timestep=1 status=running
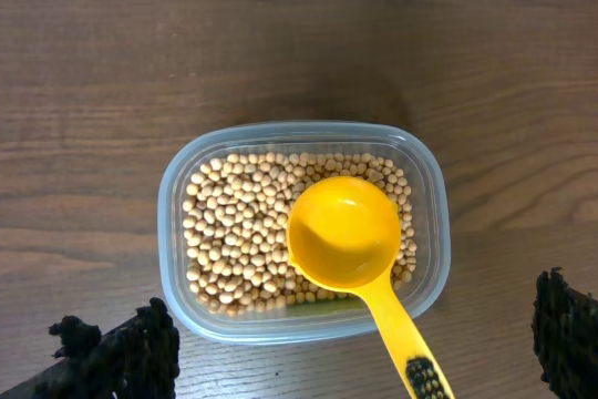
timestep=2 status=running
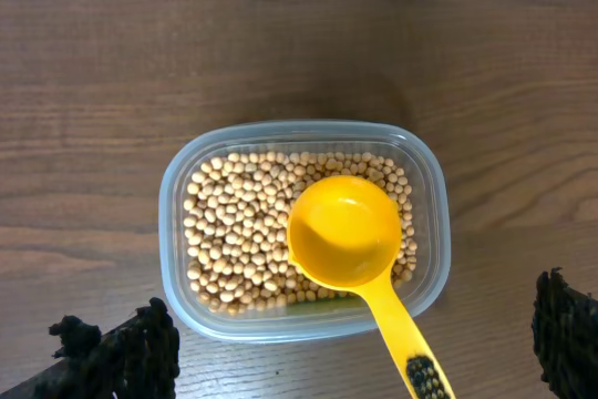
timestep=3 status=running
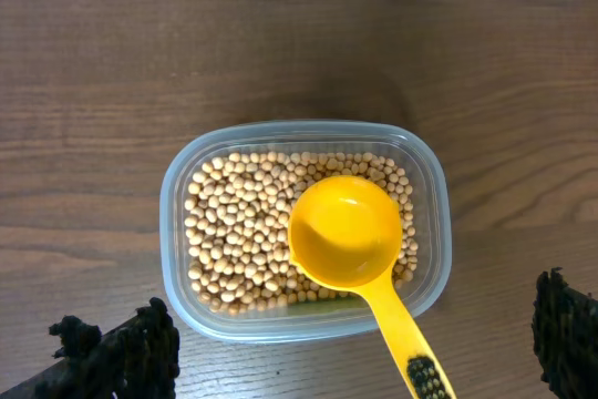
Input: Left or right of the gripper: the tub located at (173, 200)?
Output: left
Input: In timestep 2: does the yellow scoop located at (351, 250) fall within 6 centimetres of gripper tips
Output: No.
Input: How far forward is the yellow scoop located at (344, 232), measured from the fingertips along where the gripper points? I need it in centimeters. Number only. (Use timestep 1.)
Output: 11.2
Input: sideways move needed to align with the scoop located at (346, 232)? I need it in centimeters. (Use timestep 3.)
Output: right by 0.2
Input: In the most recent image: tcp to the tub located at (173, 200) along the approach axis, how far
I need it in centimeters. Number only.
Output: 10.1
